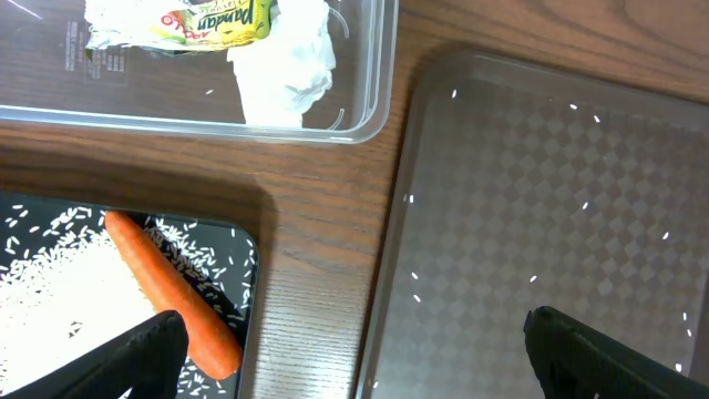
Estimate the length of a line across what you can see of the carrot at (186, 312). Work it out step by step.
Physical size ≈ 14.0 cm
Endpoints: (111, 212), (232, 373)
Size in pixels = √((232 − 111)² + (373 − 212)²) = 201 px
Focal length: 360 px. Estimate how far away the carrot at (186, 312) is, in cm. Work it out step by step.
Distance = focal length × physical size ÷ size in pixels = 360 × 14.0 ÷ 201 = 25.1 cm
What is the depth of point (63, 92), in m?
0.255
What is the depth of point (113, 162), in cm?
26.1
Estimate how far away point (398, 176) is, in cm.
27.8
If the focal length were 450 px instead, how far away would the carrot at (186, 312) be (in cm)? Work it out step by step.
Distance = focal length × physical size ÷ size in pixels = 450 × 14.0 ÷ 201 = 31.3 cm
